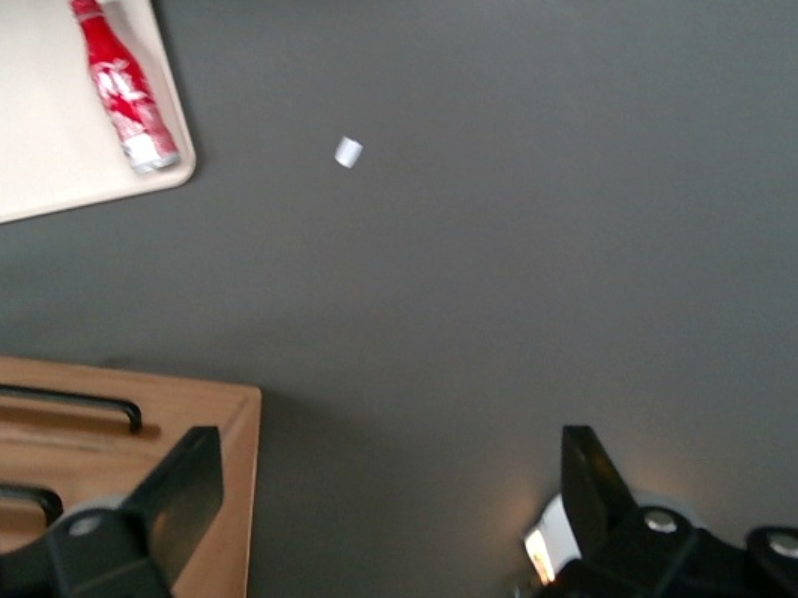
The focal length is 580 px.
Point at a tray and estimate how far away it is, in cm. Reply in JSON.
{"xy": [29, 146], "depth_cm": 66.1}
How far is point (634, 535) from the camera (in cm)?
9.2
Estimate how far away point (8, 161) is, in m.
0.664
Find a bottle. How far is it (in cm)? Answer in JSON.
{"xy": [119, 78], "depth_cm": 61.5}
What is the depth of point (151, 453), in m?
0.560
